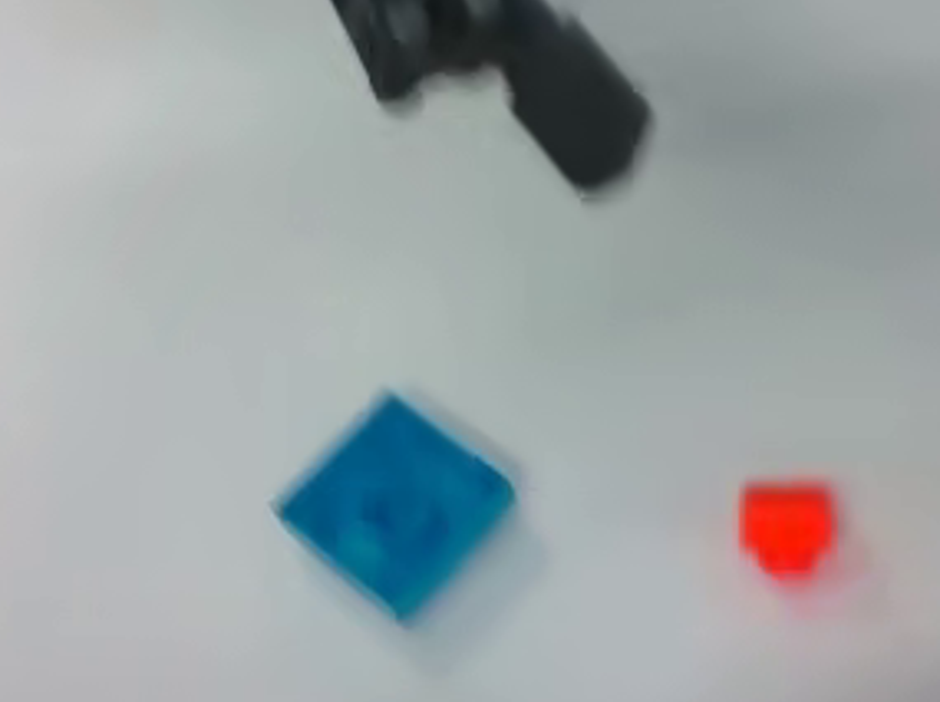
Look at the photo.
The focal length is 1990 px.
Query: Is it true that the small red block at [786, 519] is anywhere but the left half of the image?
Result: yes
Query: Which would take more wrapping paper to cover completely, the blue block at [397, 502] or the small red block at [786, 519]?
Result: the blue block
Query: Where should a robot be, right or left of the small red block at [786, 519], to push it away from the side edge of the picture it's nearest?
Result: right
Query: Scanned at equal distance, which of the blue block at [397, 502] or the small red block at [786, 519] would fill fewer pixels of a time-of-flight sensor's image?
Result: the small red block
